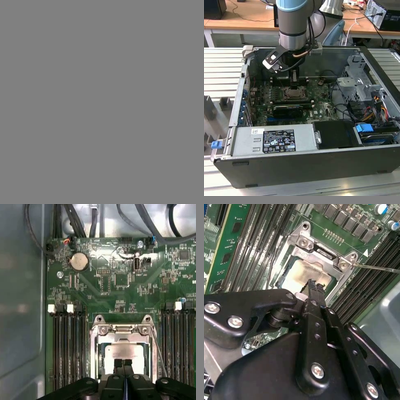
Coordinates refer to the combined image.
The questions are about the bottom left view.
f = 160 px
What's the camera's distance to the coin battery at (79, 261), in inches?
About 7.2 in.

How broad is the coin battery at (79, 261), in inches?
About 0.8 in.

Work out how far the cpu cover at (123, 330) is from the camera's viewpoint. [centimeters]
About 18.1 cm.

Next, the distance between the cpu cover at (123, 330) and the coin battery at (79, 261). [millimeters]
About 92 mm.

